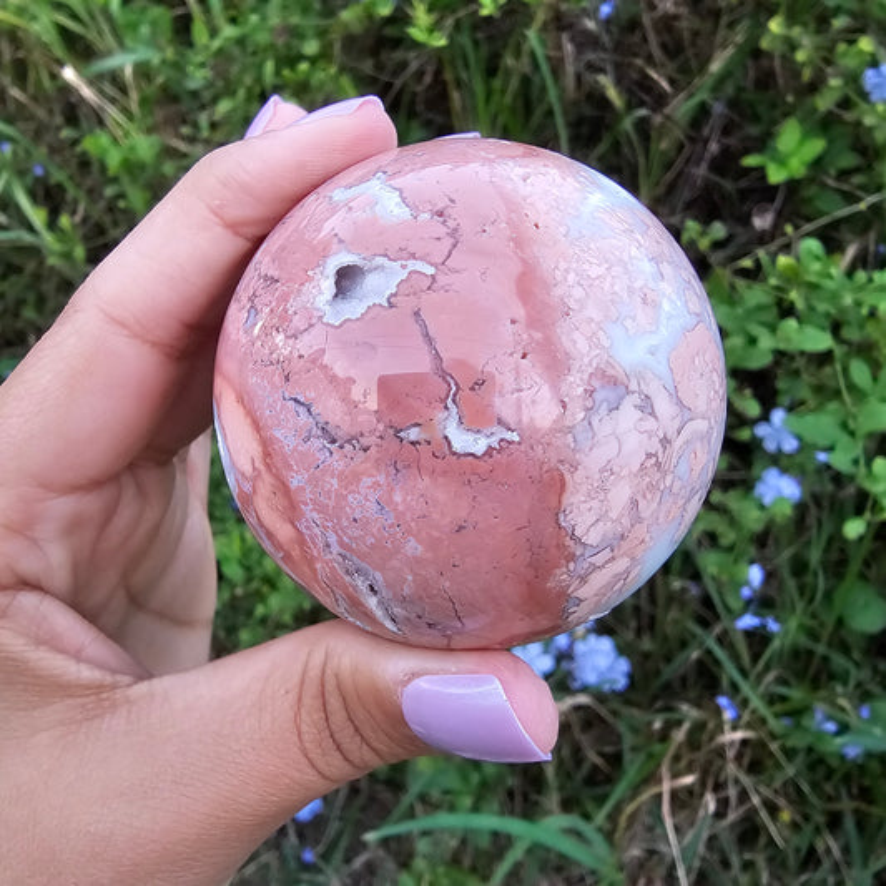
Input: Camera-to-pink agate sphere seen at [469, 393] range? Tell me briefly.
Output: 7.7 inches.
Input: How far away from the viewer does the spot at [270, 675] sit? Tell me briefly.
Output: The spot at [270, 675] sits about 8.9 inches away.
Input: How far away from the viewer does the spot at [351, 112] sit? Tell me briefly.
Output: Depth: 9.5 inches.
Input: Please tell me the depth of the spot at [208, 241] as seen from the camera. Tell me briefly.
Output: About 9.5 inches from the camera.
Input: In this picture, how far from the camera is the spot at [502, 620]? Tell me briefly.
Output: Estimated at 8.2 inches.
